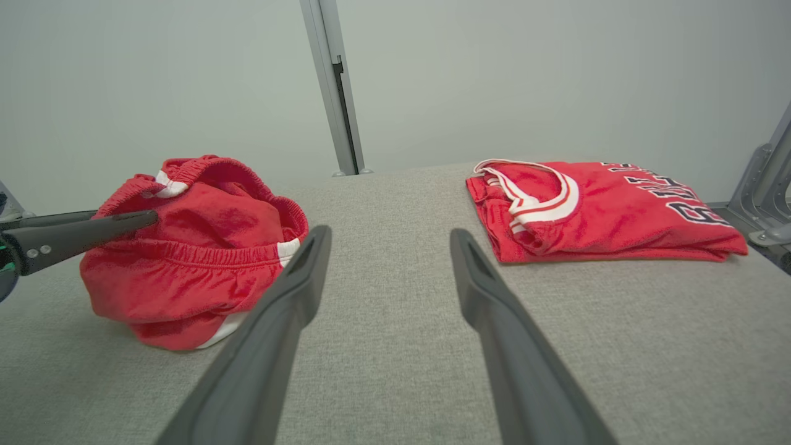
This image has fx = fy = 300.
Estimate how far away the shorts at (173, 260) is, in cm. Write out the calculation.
Real span: about 15.0 cm
Edge pixels: (126, 324), (245, 165)
Span in the image = sqrt((245 - 126)^2 + (324 - 165)^2) = 199 px
Distance from the camera = focal length * real span / span in the image = 300 * 15.0 / 199 = 22.6 cm
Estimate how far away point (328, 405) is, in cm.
17.8
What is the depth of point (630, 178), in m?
0.299
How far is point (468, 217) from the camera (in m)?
0.314
